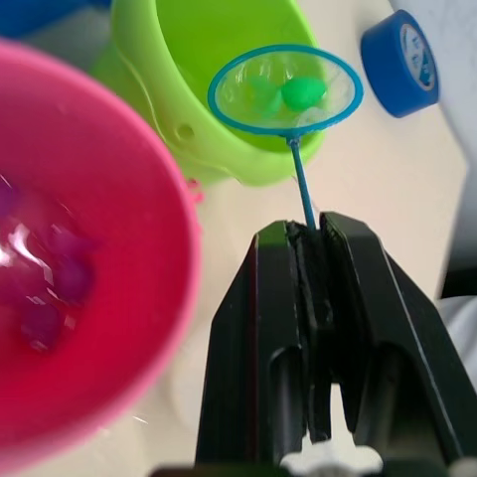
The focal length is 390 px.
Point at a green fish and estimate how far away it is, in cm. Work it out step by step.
Location: (301, 93)
Opposite edges: (285, 101), (323, 81)
Apparent span = √((323 - 285)² + (101 - 81)²) = 43 px
Real span ≈ 2.1 cm
Distance from the camera = focal length · real span / apparent span = 390 · 2.1 / 43 = 19.0 cm
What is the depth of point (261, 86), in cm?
18.3
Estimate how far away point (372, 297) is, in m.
0.061
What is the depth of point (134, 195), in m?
0.154
